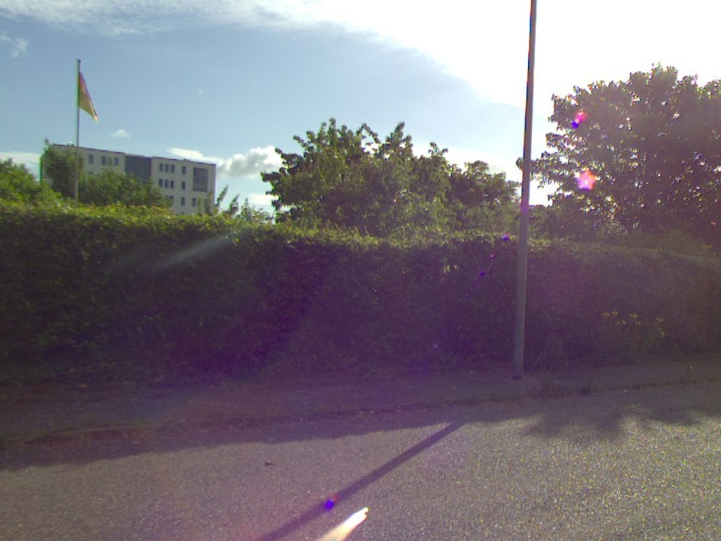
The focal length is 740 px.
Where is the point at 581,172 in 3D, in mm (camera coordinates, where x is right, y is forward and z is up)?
(8001, 26316, 3420)

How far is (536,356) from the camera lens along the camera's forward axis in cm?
1136

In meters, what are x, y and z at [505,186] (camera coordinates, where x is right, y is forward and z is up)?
(8.73, 44.24, 4.88)

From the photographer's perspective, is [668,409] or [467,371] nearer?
[668,409]

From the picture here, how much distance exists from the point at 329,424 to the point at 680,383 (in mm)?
6340

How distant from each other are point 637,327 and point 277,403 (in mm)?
7662

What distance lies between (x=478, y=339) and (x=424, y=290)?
2.61 m

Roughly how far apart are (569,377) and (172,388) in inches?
224

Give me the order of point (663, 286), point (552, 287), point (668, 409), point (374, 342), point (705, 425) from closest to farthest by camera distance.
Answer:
point (705, 425), point (668, 409), point (374, 342), point (552, 287), point (663, 286)

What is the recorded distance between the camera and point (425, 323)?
10.5m

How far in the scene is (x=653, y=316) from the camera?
1348 cm

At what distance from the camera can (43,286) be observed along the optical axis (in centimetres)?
795

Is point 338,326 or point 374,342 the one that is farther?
point 338,326

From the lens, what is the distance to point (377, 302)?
32.9 ft

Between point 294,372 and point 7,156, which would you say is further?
point 7,156

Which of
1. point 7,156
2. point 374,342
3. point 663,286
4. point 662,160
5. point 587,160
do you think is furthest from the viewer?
point 7,156

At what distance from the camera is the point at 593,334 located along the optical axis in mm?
12556

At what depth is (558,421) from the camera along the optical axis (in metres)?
7.87

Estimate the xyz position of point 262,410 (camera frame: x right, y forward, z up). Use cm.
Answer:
(-95, 755, -134)

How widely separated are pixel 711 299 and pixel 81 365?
11974 mm

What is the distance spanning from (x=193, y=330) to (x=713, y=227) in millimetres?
23286

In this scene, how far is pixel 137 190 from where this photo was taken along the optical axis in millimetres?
30412

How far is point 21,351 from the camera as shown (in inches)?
318
